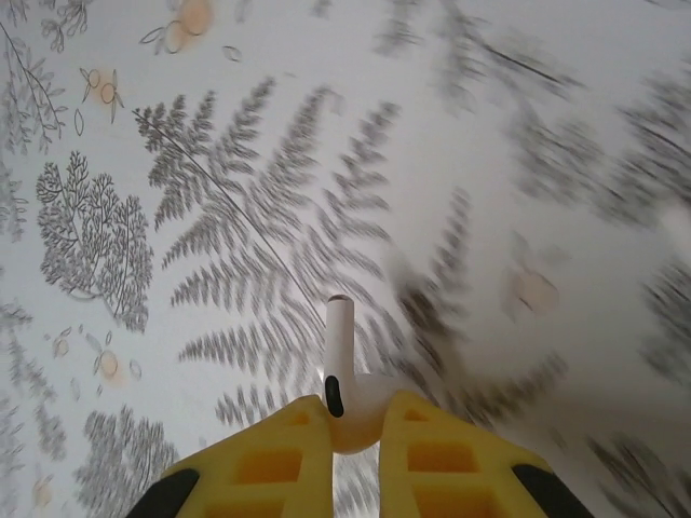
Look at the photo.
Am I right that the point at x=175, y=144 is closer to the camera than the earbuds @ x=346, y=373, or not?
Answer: no
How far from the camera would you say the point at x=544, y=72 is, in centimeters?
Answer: Estimated at 9 cm.
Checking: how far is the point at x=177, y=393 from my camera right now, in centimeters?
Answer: 14 cm.
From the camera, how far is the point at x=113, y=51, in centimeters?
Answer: Maybe 14 cm.
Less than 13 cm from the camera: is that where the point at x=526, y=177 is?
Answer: yes
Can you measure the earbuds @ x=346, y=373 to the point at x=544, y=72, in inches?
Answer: About 3 in, straight-line.
